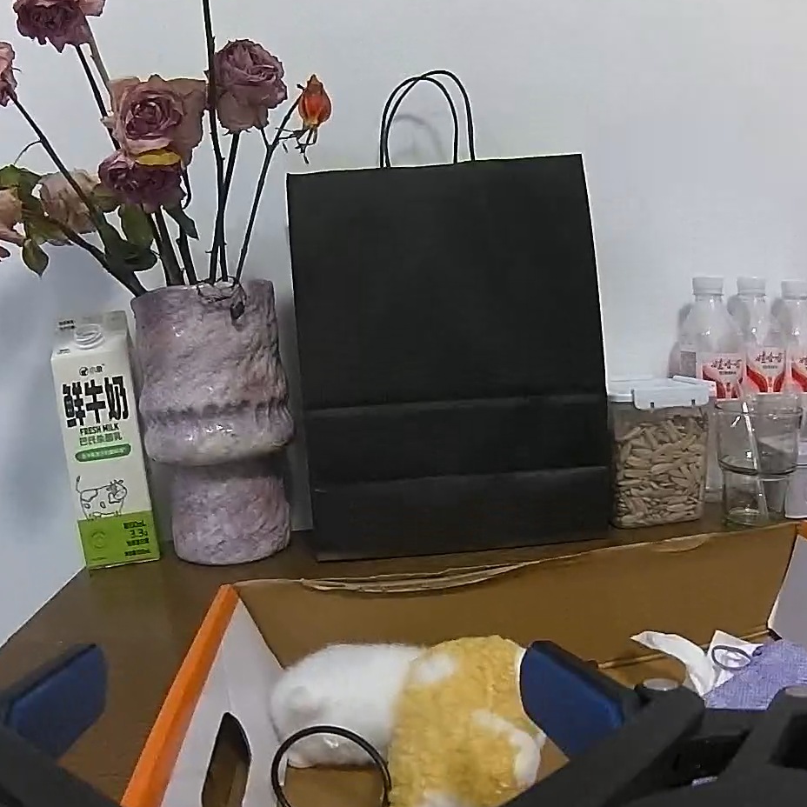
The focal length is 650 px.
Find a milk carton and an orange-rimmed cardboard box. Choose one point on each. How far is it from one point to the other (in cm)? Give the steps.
Milk carton: pixel (90, 358), depth ~ 54.9 cm
Orange-rimmed cardboard box: pixel (805, 586), depth ~ 28.6 cm
Gap across the image ~ 50.5 cm
Depth gap = 54.9 - 28.6 = 26.3 cm
Straight-line distance = sqrt(gap across the image**2 + depth gap**2) = sqrt(50.5**2 + 26.3**2) = 56.9 cm
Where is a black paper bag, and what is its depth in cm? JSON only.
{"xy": [448, 296], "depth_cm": 50.3}
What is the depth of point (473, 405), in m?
0.517
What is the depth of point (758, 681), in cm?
23.9
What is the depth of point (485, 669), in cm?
24.2
